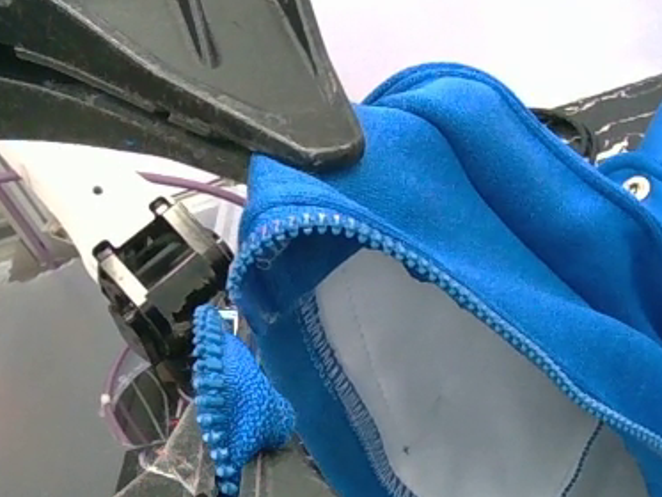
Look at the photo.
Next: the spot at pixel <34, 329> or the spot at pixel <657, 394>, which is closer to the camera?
The spot at pixel <657, 394>
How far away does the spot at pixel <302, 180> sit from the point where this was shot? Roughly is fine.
14 centimeters
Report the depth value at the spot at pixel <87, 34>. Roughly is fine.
15 centimeters
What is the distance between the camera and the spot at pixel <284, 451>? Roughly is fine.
11 centimeters
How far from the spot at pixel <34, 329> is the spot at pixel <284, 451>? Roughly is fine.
69 centimeters
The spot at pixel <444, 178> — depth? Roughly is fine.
16 centimeters
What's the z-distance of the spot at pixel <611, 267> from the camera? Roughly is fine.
17 centimeters
